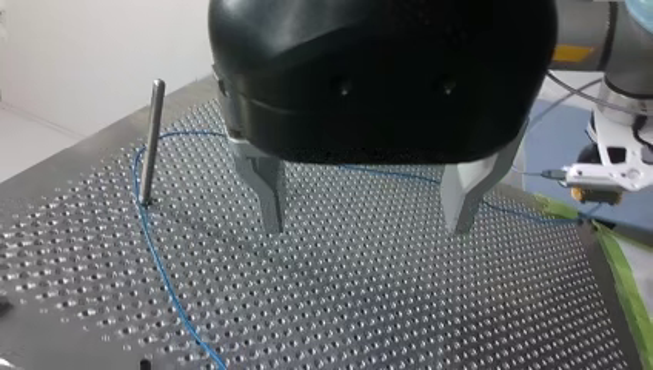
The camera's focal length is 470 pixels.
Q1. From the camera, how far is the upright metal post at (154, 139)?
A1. 20.2 in.

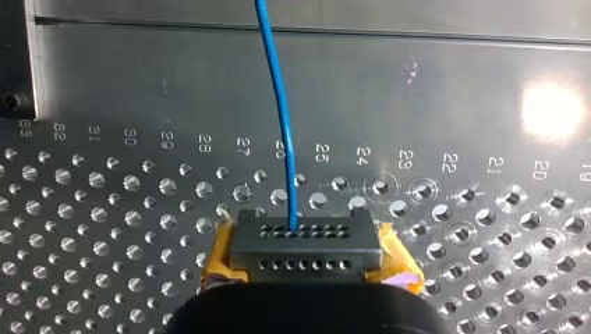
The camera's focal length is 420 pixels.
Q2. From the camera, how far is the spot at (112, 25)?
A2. 8.1 in.

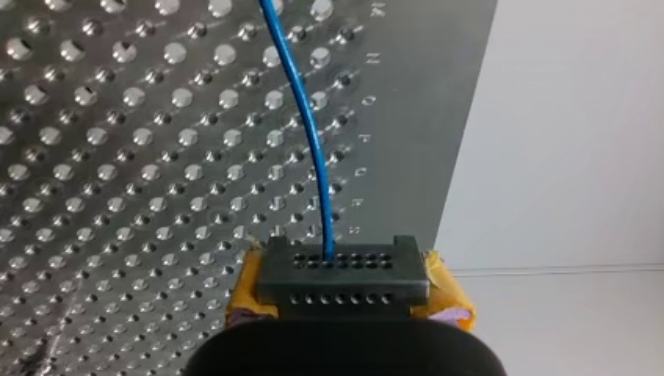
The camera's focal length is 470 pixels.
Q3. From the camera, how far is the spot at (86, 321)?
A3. 11.5 in.

